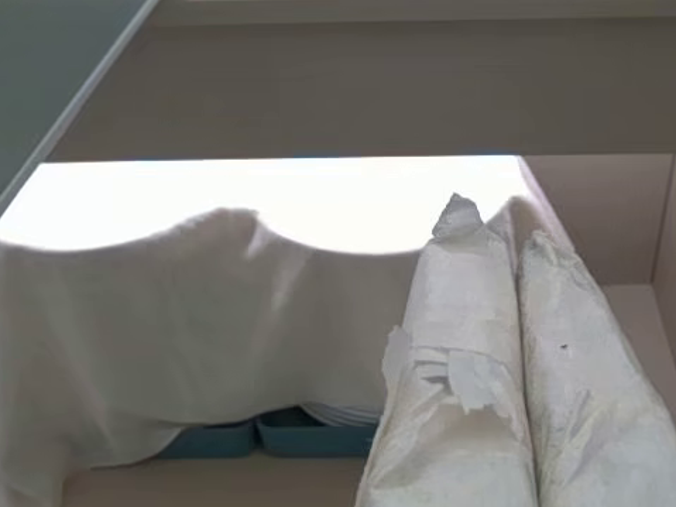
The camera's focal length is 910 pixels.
Question: The surface at [177, 304] is less than 1000 millimetres from camera, true? Write 1 for yes and 0 for no.
Answer: 1

Question: Which one is more in the foreground, the surface at [10, 170] or the surface at [551, 36]?
Answer: surface at [10, 170]

Question: Tell me the distance from the viewpoint to the surface at [61, 475]. Answer in millimeters. A rough figure will do. Digits only.
Answer: 891

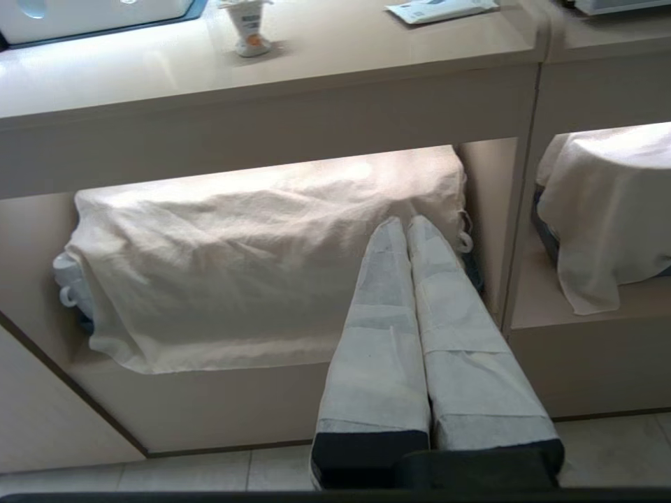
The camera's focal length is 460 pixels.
Question: The surface at [160, 450] is less than 700 millimetres from camera, true? Write 1 for yes and 0 for no.
Answer: 0

Question: Which one is more in the foreground, the surface at [80, 478] or the surface at [244, 382]?
Answer: surface at [244, 382]

Question: Tell me the distance from the viewpoint to the surface at [512, 213]. Answer in millimeters. A rough figure will do. Digits only.
Answer: 632

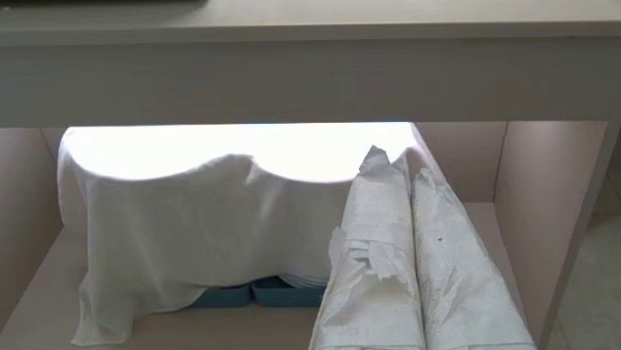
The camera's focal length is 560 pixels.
Question: The surface at [498, 104] is less than 860 millimetres from camera, true? Write 1 for yes and 0 for no.
Answer: 1

Question: Which one is more in the foreground, the surface at [422, 80] or the surface at [5, 318]?
Answer: surface at [422, 80]

Question: Tell me the distance from the viewpoint to the surface at [259, 344]. Answer in millimeters. A rough figure will do. Digits only.
Answer: 850

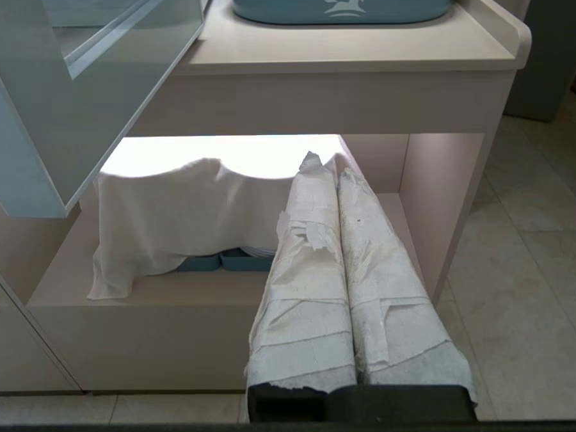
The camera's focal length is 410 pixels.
Question: The surface at [560, 409] is less than 2200 millimetres from camera, true? Write 1 for yes and 0 for no.
Answer: 1

Question: Which one is more in the foreground, the surface at [99, 288] or the surface at [564, 176]?
Answer: surface at [99, 288]

Question: Tell me the distance from the viewpoint to the surface at [106, 208]. Answer in millimeters. A rough figure will do. Digits only.
Answer: 807

